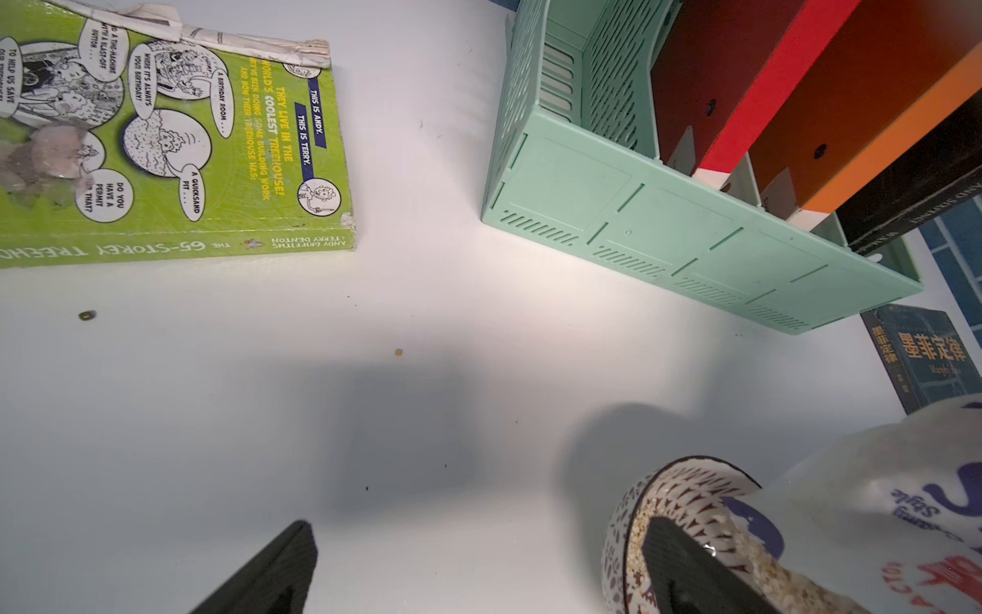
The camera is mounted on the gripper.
Along the gripper's forward direction, how far do the fingertips have left to the small round patterned ceramic bowl at (680, 491)? Answer in mm. Leave out the unit.
76
Is the small round patterned ceramic bowl at (680, 491) rightward of where the gripper currently is?
yes
